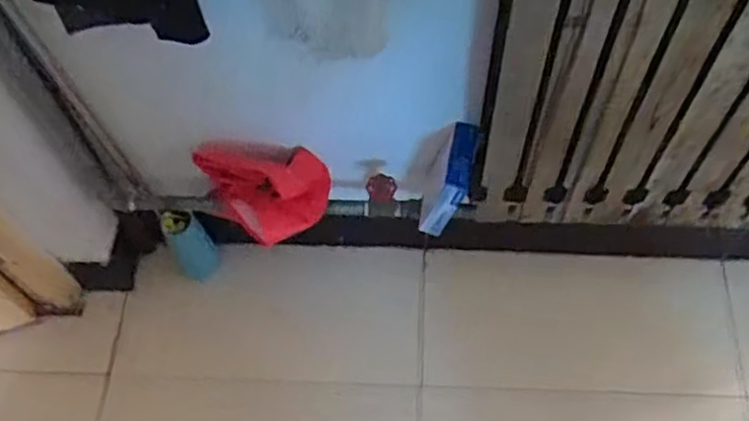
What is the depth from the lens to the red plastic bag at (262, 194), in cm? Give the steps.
Edge pixels: (196, 167), (328, 167)
True size across the line of sight ≈ 21.7 cm
Apparent size = 328 − 196 = 132 px
Focal length ≈ 710 px
Depth = focal length × true size / apparent size = 710 × 21.7 / 132 = 116.7 cm
